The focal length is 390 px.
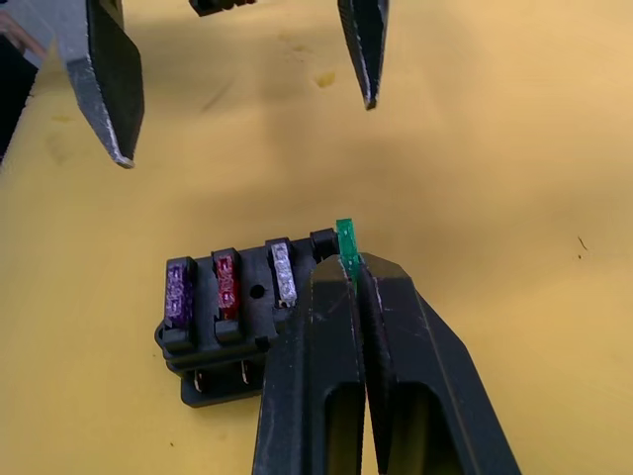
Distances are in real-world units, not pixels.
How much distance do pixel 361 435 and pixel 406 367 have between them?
1.4 centimetres

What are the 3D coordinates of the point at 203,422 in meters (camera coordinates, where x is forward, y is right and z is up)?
(0.124, -0.037, -0.061)

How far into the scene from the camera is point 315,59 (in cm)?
21.5

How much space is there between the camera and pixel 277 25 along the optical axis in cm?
23.3

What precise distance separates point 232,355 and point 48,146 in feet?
0.522

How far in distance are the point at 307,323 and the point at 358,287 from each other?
0.063ft

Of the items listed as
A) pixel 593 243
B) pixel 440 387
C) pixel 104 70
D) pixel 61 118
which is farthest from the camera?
pixel 61 118

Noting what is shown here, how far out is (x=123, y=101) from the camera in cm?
11.5

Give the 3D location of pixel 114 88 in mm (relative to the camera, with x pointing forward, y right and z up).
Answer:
(112, -59, 42)

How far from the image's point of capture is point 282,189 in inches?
6.68

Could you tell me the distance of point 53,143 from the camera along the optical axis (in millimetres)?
197

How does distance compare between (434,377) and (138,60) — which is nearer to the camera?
(434,377)

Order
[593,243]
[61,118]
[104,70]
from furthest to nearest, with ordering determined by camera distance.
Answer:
1. [61,118]
2. [593,243]
3. [104,70]

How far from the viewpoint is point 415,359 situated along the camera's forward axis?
0.205 feet

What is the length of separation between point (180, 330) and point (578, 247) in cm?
14.7

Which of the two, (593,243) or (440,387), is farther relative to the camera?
(593,243)

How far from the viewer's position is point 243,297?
4.80 inches

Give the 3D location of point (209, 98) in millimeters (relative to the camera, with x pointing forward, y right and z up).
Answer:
(204, -57, 71)

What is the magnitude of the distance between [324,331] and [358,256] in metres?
0.036

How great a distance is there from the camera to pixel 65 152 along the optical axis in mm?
192

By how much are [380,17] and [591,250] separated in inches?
4.62

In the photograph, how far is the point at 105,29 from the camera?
114 millimetres

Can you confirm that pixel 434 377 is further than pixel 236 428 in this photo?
No
